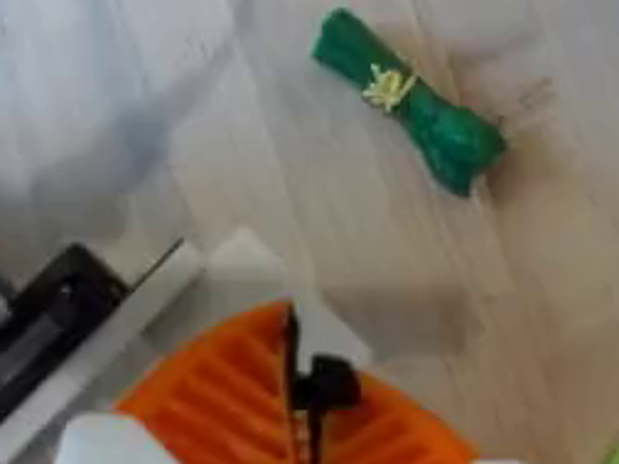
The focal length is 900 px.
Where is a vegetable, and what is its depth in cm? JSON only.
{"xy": [406, 99], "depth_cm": 40.2}
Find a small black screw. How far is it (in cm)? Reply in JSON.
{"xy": [323, 391], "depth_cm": 17.9}
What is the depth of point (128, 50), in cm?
41.1
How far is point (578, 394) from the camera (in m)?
0.430
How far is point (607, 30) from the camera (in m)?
0.430
